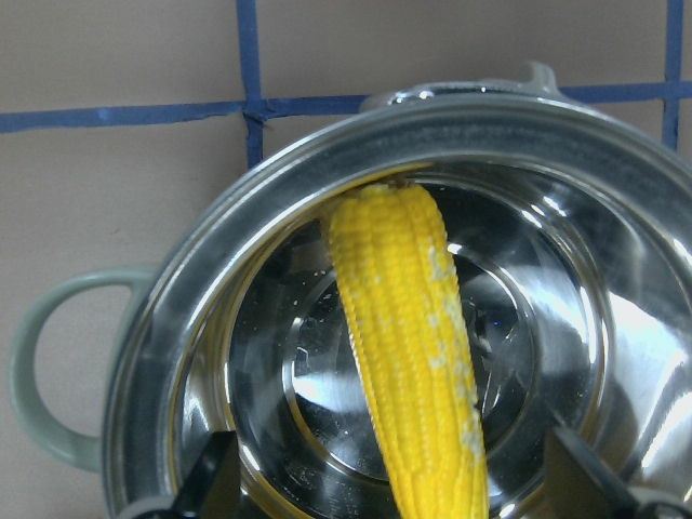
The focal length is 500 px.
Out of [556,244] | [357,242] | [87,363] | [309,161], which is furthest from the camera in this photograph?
[87,363]

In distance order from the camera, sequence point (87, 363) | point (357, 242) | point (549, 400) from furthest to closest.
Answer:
1. point (87, 363)
2. point (549, 400)
3. point (357, 242)

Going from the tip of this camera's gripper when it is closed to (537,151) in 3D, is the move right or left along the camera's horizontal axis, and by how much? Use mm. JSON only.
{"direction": "right", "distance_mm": 49}

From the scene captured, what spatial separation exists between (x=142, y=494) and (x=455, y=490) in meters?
0.126

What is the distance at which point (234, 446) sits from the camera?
0.140 m

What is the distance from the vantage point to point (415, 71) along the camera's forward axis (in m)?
0.276

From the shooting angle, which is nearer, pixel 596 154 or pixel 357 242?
pixel 596 154

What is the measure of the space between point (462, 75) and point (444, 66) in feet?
0.036

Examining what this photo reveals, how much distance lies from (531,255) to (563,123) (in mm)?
102

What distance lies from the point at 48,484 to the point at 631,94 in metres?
0.409

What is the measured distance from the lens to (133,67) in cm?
26.3

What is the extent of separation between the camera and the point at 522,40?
27.8 cm

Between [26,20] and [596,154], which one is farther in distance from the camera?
[26,20]

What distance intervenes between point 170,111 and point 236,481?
0.200 meters

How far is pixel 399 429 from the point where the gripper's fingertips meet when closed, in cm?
5.2

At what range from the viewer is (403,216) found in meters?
0.200

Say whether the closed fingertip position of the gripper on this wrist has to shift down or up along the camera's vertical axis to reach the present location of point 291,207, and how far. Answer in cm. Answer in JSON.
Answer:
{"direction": "up", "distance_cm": 7.5}

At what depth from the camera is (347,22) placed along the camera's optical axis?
269 mm

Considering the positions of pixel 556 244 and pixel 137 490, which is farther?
pixel 556 244

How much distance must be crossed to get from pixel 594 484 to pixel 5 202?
0.296 m

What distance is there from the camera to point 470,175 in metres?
0.223

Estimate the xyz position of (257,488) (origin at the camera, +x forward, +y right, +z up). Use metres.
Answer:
(0.240, -0.044, -0.109)

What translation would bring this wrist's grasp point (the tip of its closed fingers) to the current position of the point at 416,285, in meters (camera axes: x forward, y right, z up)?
(0.041, 0.015, 0.048)

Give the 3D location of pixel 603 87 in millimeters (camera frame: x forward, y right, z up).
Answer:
(286, 146, 100)

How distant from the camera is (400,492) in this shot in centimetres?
21.9

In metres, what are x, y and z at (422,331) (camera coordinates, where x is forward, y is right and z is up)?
(0.203, 0.030, -0.028)

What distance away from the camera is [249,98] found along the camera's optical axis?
0.271 m
